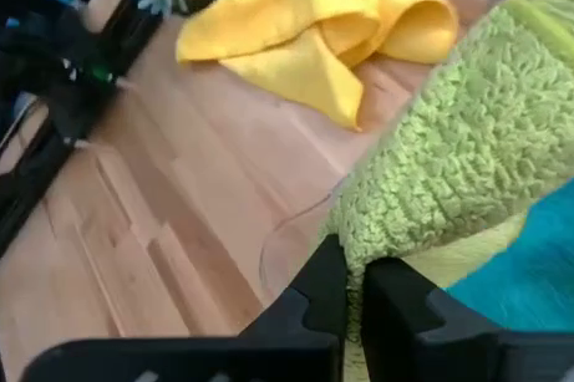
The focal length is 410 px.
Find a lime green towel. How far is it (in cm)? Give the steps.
Position in the image: (348, 248)
Endpoints: (422, 86), (527, 208)
Size in pixels = √((527 − 422)² + (208 − 86)²) = 161 px
Real size ≈ 3.7 cm
Distance = focal length × real size ÷ size in pixels = 410 × 3.7 ÷ 161 = 9.4 cm
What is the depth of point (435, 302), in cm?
6.8
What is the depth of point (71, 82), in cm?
50.5
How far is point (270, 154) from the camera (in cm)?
38.7
